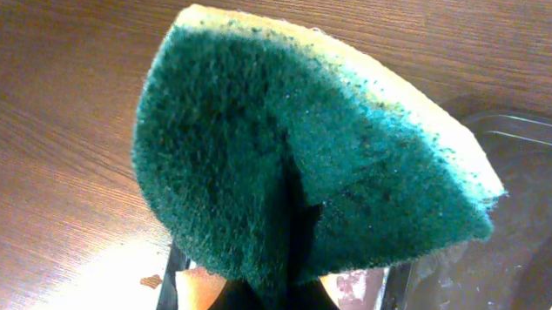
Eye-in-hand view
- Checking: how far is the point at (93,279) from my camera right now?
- Roughly 0.302 m
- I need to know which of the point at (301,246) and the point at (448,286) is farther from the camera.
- The point at (448,286)
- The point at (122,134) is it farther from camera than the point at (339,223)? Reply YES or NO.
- YES
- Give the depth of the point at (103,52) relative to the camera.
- Roughly 0.331 m
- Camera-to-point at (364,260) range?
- Roughly 0.064 m
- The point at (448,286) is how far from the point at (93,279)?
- Roughly 0.348 m
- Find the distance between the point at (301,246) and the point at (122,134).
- Roughly 0.305 m
